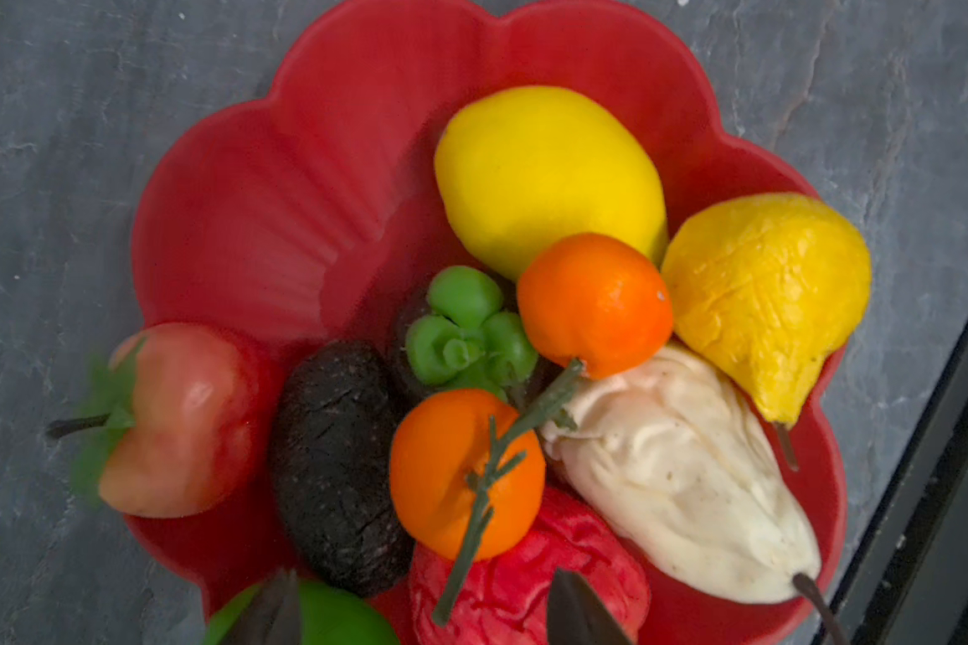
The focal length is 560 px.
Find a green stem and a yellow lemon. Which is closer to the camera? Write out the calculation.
Green stem: at (562, 386), depth ≈ 15.2 cm
Yellow lemon: at (545, 173), depth ≈ 18.2 cm
Depths: 15.2 < 18.2
Closer: green stem
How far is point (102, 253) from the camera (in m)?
0.26
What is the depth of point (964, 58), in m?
0.24
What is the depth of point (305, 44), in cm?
20.5
